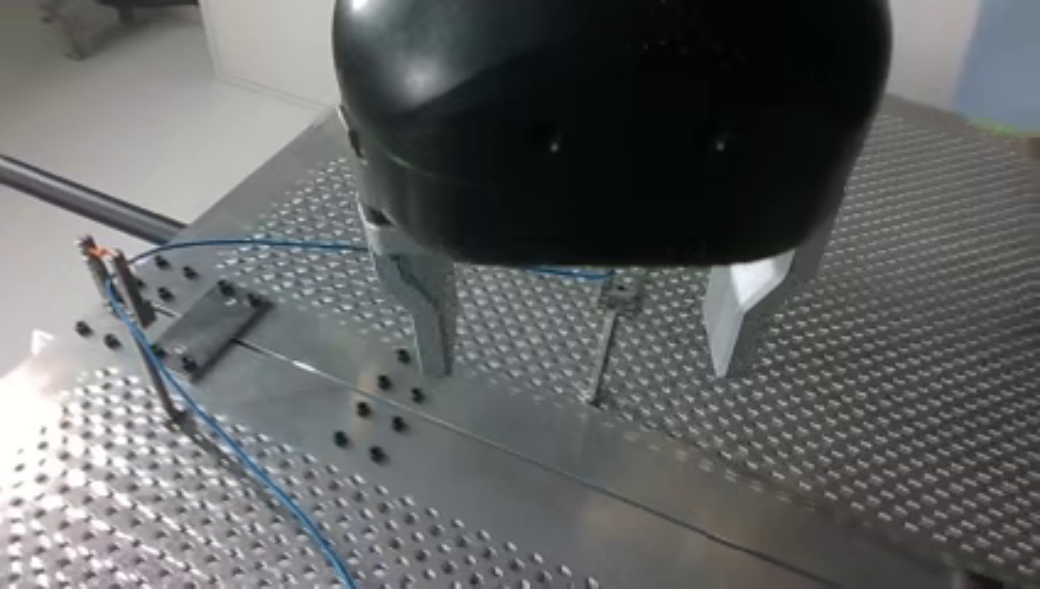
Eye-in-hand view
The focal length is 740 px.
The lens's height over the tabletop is 19.0 inches.
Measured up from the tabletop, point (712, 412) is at 0.0 inches.
